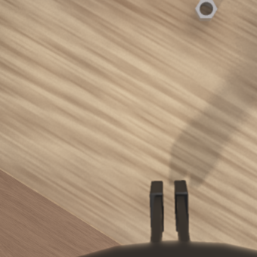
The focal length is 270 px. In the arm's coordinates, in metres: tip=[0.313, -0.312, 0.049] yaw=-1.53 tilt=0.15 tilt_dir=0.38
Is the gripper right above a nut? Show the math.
Nut: pixel (208, 4)
Spot straight below the gripper: (169, 191)
Offset right in the image ≈ 0.023 m
Offset up in the image ≈ 0.096 m
Image right, in the arm's axes = (cos(yaw), sin(yaw)) = (cos(-1.53), sin(-1.53)) = (0.041, -0.999)
Image up, in the arm's axes = (-sin(yaw), cos(yaw)) = (0.999, 0.041)
Move = offset right × image right + offset up × image up = 0.023 × (0.041, -0.999) + 0.096 × (0.999, 0.041) = (0.097, -0.019) m
New position = tip + move = (0.313, -0.312) + (0.097, -0.019) = (0.410, -0.331) m
Length of the move = √(0.097² + (-0.019)²) = 0.099 m
Lined up (within 0.02 m)? 0.099 ≥ 0.02, so no
